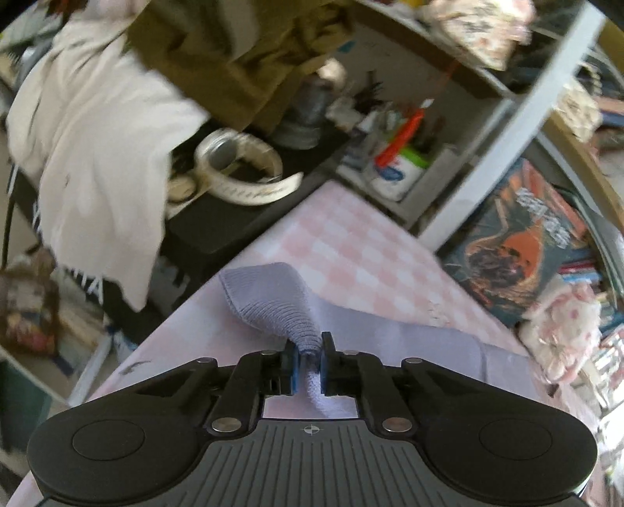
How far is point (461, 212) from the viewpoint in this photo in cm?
40.9

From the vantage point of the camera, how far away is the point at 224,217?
9.03 inches

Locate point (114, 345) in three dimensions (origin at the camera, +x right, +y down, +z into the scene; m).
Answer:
(-0.521, 0.201, 0.621)

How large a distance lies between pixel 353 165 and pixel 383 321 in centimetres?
34.5

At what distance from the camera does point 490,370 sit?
282 mm

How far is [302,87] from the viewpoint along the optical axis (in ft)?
0.876

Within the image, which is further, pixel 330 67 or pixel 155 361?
pixel 330 67

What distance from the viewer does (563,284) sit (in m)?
0.390

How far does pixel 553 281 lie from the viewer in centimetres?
40.5

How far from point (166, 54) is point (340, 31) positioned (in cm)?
24.1

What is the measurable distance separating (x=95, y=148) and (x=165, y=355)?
0.178 meters

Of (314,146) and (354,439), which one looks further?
(314,146)

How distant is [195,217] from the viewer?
21.9cm

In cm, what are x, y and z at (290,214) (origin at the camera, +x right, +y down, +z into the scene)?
(-2.4, -5.9, 31.0)

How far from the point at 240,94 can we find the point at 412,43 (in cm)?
48.6

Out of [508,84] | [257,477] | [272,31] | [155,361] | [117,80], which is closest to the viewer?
[257,477]

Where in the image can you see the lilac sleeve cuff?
(273,300)

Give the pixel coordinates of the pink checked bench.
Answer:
(351, 242)

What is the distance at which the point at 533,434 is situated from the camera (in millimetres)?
45
